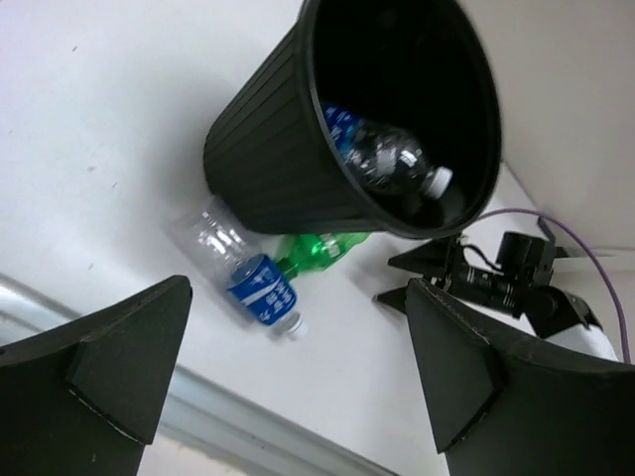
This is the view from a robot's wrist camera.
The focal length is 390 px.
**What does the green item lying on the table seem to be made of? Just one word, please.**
Plastic

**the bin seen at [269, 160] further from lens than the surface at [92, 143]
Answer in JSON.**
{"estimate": false}

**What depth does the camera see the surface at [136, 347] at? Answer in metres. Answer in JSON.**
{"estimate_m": 0.106}

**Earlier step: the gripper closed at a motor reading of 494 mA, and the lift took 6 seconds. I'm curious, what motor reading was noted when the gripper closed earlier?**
It was 494 mA.

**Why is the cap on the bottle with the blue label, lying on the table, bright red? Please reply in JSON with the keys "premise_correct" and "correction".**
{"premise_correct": false, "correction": "The cap on that bottle is white, not red."}

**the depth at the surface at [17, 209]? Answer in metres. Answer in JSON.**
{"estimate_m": 0.374}

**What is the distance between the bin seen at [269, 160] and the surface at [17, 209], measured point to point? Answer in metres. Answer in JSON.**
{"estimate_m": 0.256}

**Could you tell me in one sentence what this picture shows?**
A black bin with a clear bottle inside is seen from above on a white surface, with a blue-labelled bottle and a green one lying beside it, a black robotic arm off to the right, and dark gripper fingers in the foreground.

